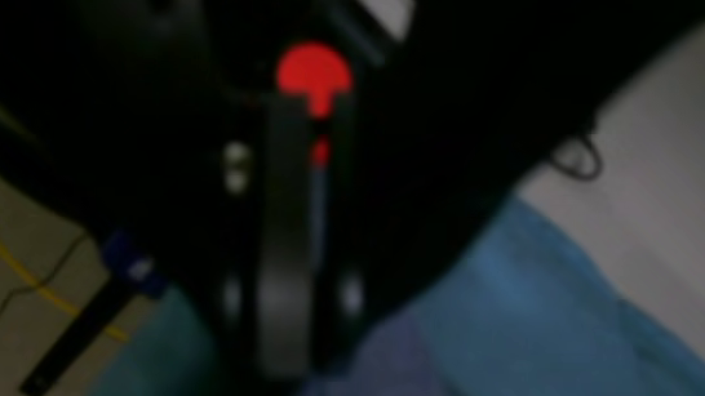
**Question:** How far does the point at (562,213) lie from the point of view of this shot, in centimetres?
**Answer:** 37.4 centimetres

**Question:** Give me the depth of the point at (681,169). (Unit: centimetres)
**Answer:** 57.0 centimetres

**Question:** In this image, is the point at (611,244) over 20 centimetres away from the camera?
**Answer:** yes

**Question:** From the point at (466,351), how far is the point at (213,386), in centimetres?
**Answer:** 11.5 centimetres

**Question:** Estimate the extra distance from the camera to the point at (510,364) compared with the point at (351,45). (Unit: centimetres)
**Answer:** 5.2 centimetres

